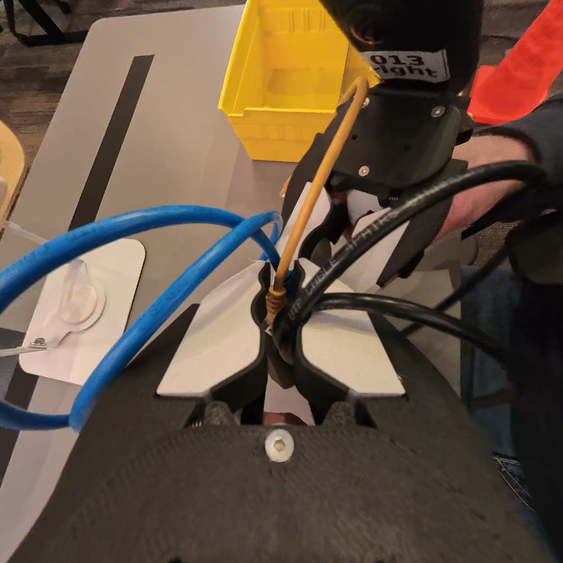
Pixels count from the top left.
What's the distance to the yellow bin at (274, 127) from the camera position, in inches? 11.9
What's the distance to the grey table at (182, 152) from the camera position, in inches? 16.3
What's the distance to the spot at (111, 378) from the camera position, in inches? 2.6
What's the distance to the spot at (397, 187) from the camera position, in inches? 4.9
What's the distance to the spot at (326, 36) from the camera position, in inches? 14.2
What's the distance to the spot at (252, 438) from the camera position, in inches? 2.0
